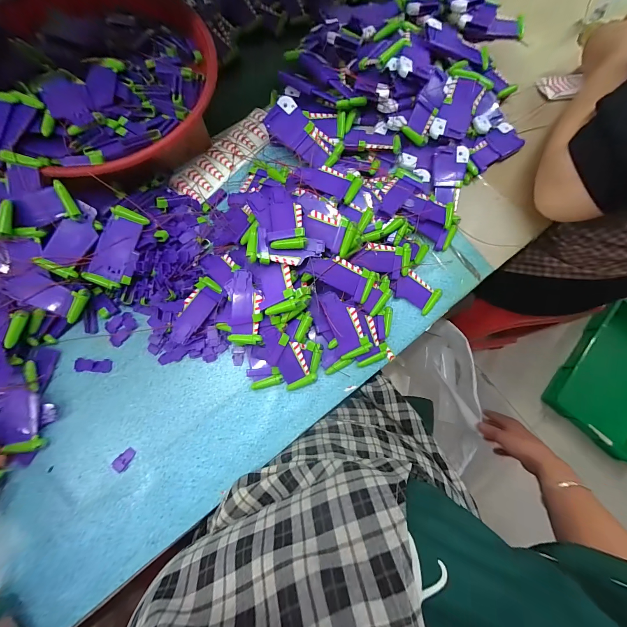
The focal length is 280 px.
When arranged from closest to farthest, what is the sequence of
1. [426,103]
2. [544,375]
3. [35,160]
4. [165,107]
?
[35,160] < [165,107] < [426,103] < [544,375]

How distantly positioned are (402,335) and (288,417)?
0.634 feet

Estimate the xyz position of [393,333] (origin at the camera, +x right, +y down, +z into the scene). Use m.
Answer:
(0.113, 0.028, 0.390)

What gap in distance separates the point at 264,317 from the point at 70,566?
1.164 ft

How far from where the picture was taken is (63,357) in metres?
0.356

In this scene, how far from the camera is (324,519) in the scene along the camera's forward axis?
0.206 meters

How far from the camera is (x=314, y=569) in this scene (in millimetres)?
176

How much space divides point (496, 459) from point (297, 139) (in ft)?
4.184

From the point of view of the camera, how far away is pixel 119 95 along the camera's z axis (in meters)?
0.346

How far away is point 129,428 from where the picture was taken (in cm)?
34.5

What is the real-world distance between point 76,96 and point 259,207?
24.7 cm

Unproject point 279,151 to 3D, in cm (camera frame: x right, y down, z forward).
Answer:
(-5.3, -25.2, 42.8)

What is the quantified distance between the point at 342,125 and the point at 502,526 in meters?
1.334

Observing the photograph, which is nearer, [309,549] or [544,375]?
[309,549]

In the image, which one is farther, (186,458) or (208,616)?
(186,458)

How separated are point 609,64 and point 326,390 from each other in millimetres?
601

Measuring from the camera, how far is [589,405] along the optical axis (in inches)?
43.61

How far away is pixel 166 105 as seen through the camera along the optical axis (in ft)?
1.179

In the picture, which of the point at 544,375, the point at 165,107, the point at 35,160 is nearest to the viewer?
the point at 35,160

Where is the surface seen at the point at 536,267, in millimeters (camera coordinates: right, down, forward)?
(417, -86, 514)

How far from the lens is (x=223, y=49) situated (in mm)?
476

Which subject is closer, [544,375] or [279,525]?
[279,525]

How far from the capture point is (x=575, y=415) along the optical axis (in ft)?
3.634
